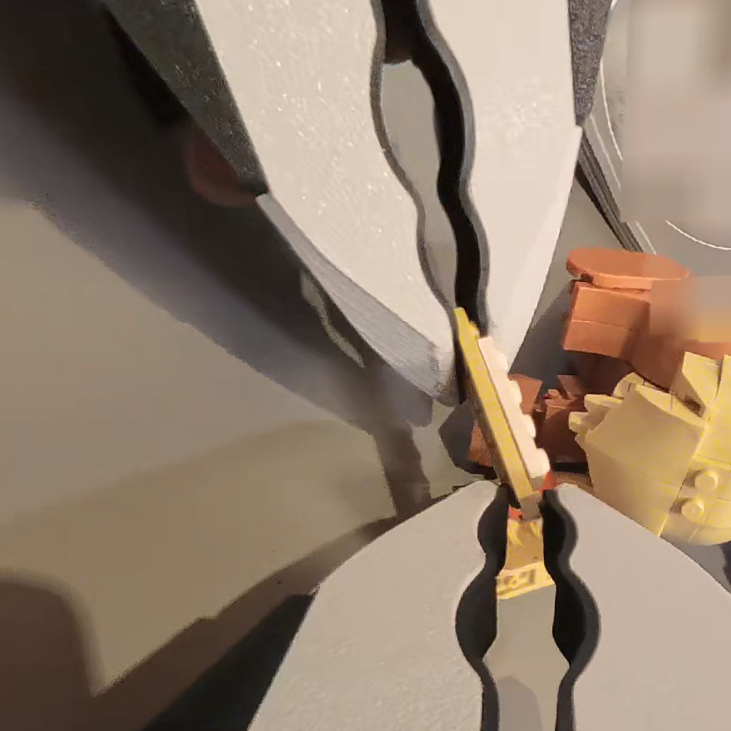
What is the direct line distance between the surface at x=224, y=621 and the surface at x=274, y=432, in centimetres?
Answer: 4.8 cm
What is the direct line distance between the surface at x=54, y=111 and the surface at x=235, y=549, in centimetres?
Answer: 11.8 cm
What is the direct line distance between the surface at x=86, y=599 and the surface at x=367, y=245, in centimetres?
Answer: 8.9 cm
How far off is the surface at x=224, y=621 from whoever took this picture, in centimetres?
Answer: 14.7 cm
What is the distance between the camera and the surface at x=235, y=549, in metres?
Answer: 0.156 m
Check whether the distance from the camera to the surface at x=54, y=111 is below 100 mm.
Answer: no
